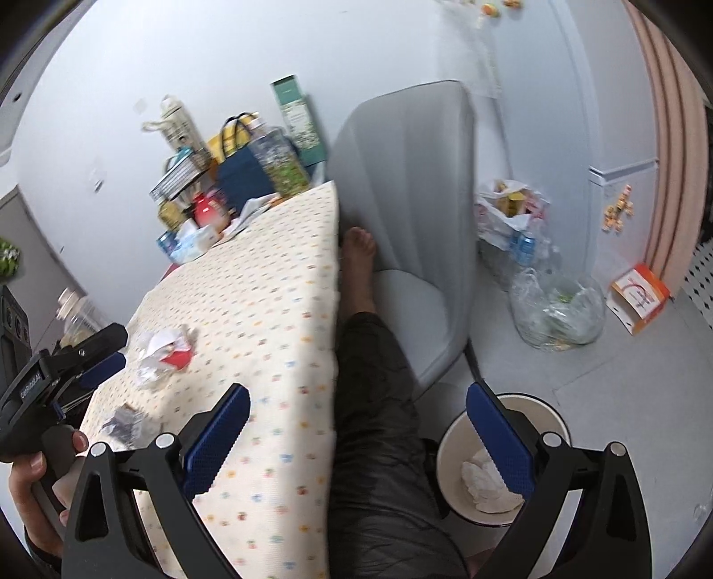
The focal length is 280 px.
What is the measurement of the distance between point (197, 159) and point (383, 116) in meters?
0.717

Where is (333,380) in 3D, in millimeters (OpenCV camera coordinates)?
(-23, 74, 265)

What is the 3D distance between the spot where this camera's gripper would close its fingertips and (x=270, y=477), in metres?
0.115

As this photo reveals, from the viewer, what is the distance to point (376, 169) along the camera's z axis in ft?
1.978

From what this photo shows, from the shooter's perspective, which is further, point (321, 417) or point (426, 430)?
point (426, 430)

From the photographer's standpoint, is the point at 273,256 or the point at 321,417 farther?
the point at 273,256

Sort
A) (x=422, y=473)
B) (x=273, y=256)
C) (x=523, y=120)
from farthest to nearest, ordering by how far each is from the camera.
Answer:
(x=523, y=120) > (x=273, y=256) > (x=422, y=473)

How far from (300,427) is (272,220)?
0.481 m

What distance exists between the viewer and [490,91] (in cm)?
67.4

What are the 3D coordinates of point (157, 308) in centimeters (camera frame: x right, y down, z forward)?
(-49.6, 0.8, 55.2)

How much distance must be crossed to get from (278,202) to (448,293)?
0.496 meters

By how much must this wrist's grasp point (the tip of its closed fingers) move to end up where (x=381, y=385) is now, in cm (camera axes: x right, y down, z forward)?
(3.7, 8.8, 28.5)

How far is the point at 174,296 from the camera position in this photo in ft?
1.756

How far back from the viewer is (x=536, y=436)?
6.5 centimetres

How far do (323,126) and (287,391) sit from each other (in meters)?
0.976

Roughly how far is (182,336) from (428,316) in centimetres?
48.9

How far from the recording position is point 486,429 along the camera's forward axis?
8.5 centimetres

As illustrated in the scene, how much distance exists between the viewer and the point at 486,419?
8.6cm

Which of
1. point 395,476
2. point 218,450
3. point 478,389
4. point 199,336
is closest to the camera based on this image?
point 218,450

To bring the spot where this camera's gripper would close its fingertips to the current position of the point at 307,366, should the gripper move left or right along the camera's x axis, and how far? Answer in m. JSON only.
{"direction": "left", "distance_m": 0.046}

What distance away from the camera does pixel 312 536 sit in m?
0.148

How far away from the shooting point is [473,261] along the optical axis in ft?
1.364

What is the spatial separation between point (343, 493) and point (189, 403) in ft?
0.656

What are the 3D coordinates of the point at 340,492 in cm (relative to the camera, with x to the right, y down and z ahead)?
(-1.8, 20.5, 25.0)

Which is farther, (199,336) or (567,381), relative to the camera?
(567,381)

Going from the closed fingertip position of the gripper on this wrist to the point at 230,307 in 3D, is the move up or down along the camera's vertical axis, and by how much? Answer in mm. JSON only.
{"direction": "up", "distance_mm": 34}

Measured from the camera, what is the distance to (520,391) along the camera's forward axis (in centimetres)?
76.5
